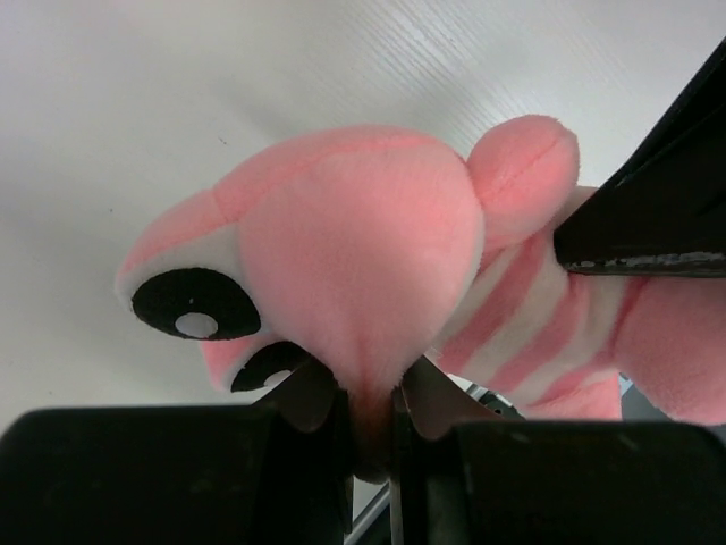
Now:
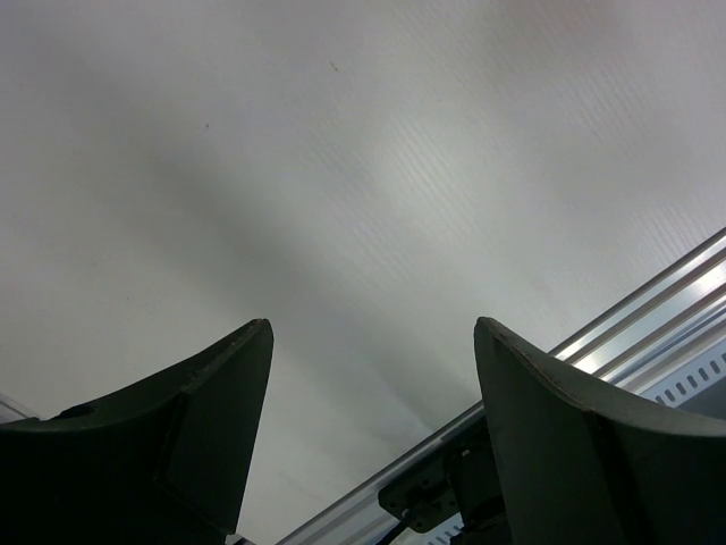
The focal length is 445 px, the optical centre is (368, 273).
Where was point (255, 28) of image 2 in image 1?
[145, 118]
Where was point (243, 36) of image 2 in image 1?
[134, 127]
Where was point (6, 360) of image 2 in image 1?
out of view
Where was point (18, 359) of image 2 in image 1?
out of view
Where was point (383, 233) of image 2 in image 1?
hidden
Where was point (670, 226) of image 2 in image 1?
hidden
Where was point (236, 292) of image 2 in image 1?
[164, 366]
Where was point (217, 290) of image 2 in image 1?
[144, 367]
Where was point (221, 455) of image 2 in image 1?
on the gripper
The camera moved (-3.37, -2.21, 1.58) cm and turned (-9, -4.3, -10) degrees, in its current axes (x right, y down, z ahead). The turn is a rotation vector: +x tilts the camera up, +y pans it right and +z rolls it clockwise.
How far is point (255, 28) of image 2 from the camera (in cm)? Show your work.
Same point in image 1: (145, 118)
Lens distortion: small
Corrected for the turn = (145, 118) rotated by (9, 4.3, 10) degrees = (207, 5)
Parallax in x = 207 − 255 = -48 px
Pixels from centre = 207 − 368 = -161 px
Depth = (focal length × move right − pixels from centre × move ahead) ÷ parallax = (445 × (-3.37) − (-161) × 1.58) ÷ (-48) = (-1499.65 − (-254.38)) ÷ (-48) = -1245.27 ÷ (-48) = 25.9 cm
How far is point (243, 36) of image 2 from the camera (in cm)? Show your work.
Same point in image 1: (134, 127)
Lens distortion: small
Corrected for the turn = (134, 127) rotated by (9, 4.3, 10) degrees = (195, 13)
Parallax in x = 195 − 243 = -48 px
Pixels from centre = 195 − 368 = -173 px
Depth = (focal length × move right − pixels from centre × move ahead) ÷ parallax = (445 × (-3.37) − (-173) × 1.58) ÷ (-48) = (-1499.65 − (-273.34)) ÷ (-48) = -1226.31 ÷ (-48) = 25.5 cm
